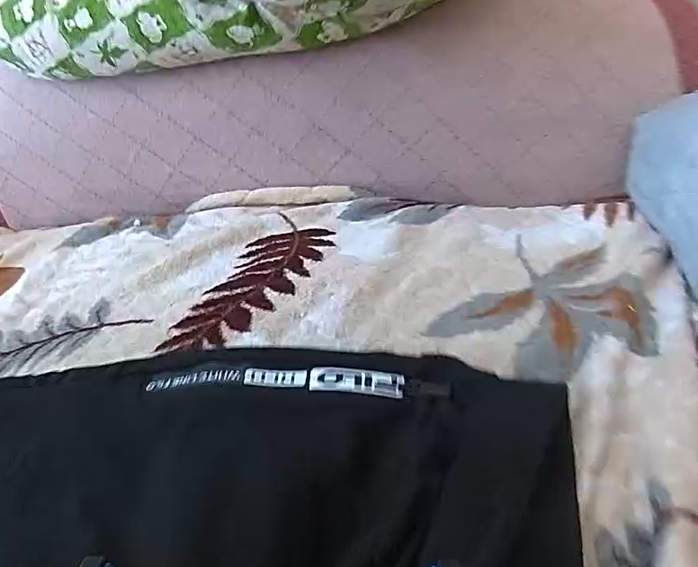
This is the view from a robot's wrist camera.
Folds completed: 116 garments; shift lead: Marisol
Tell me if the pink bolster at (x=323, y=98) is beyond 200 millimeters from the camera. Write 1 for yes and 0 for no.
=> 1
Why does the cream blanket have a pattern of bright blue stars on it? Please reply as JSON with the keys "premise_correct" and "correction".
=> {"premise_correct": false, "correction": "The cream blanket has a leaf pattern in dark red, grey and orange, not bright blue stars."}
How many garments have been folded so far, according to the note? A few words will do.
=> 116 garments
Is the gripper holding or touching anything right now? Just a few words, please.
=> Can't tell; possibly the black fabric
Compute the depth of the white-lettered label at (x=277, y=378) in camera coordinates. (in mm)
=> 267
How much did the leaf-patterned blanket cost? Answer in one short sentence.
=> The photo doesn't show what the blanket cost, so I can't tell.
